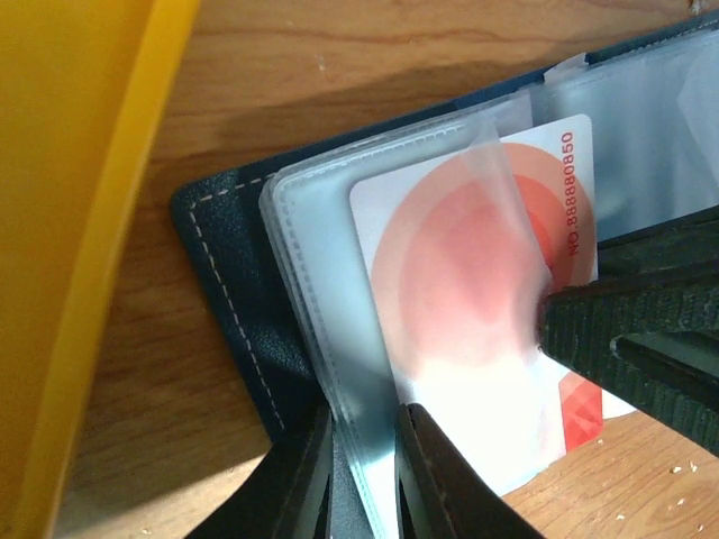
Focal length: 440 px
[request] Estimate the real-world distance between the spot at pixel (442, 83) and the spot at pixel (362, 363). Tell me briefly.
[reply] About 6.1 cm, straight-line.
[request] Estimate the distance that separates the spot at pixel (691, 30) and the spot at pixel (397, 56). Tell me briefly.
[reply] It's about 8.7 cm.
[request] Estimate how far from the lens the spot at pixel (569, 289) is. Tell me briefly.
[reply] 9.7 cm from the camera.
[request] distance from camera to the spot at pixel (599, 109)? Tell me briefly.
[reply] Maybe 10.2 cm.
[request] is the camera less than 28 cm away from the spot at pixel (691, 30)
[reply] yes
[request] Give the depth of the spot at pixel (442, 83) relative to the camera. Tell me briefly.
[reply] 9.3 cm.
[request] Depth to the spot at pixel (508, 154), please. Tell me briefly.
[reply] About 8.7 cm.
